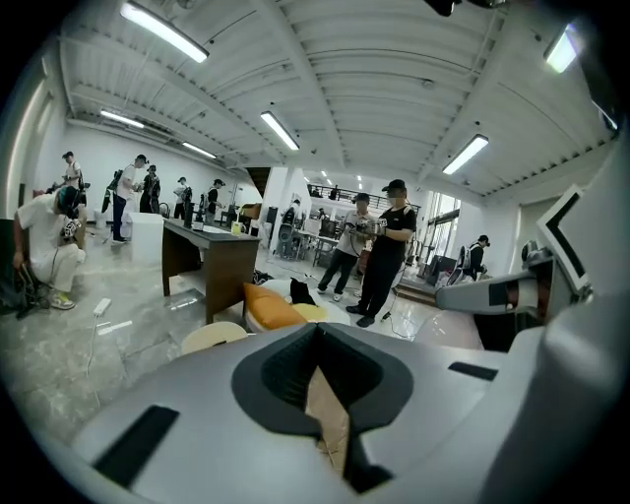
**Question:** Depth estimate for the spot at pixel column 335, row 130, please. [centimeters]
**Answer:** about 222.0cm

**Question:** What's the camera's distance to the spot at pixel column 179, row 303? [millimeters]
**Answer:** about 1052mm

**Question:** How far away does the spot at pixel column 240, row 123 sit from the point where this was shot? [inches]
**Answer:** about 92.8in

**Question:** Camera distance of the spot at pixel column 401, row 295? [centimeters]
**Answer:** about 276.8cm

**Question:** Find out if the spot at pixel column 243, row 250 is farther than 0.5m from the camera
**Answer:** yes

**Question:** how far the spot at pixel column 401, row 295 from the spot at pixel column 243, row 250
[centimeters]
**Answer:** about 305.4cm

